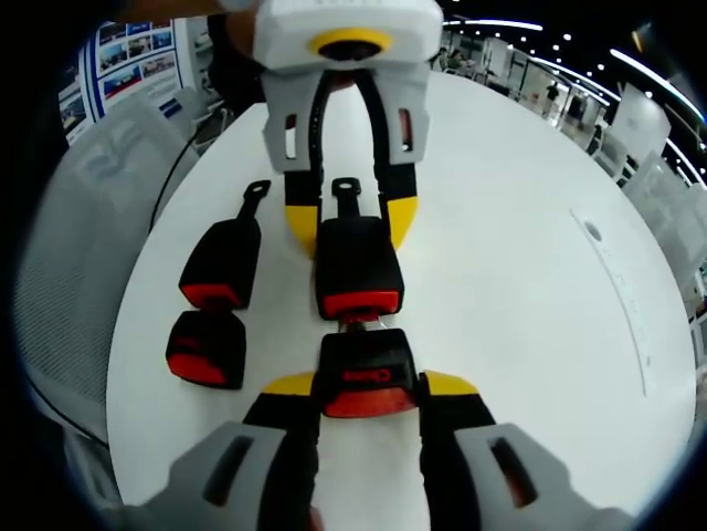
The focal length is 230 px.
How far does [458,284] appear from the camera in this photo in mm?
165

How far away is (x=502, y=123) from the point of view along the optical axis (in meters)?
0.432

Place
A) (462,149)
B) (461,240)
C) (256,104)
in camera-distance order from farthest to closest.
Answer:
(256,104) → (462,149) → (461,240)

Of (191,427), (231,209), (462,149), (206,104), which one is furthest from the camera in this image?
(206,104)

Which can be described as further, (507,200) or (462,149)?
(462,149)

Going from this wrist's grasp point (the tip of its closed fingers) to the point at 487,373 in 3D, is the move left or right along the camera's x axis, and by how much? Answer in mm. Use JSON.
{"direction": "right", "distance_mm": 79}

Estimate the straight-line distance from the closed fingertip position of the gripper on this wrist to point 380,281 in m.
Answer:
0.056

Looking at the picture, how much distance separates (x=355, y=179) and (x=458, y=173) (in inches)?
5.30

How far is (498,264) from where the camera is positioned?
0.177 m

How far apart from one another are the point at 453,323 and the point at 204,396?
0.577 ft

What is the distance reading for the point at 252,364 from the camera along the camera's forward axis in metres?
0.128

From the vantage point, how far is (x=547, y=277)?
0.560 feet

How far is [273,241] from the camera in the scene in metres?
0.185

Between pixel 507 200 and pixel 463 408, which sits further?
pixel 507 200

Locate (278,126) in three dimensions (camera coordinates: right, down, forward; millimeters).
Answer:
(-46, -80, 106)

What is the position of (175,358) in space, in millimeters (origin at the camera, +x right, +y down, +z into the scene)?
(-110, 52, 98)

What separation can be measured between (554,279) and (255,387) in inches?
10.40

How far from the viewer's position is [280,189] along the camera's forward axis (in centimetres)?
22.6

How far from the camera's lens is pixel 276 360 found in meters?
0.131

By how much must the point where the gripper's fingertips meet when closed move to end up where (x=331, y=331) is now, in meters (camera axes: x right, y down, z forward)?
(-0.023, -0.024, 0.018)

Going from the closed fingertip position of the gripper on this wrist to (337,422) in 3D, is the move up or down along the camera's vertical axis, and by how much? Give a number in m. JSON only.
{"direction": "down", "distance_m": 0.024}

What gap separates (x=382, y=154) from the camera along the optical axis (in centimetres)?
12.5

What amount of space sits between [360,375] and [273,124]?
14.0cm

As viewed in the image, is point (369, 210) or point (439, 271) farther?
point (369, 210)

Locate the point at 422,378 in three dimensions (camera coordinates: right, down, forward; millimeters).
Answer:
(29, 52, 101)

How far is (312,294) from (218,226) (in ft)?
0.317

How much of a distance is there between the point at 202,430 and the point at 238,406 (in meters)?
0.036
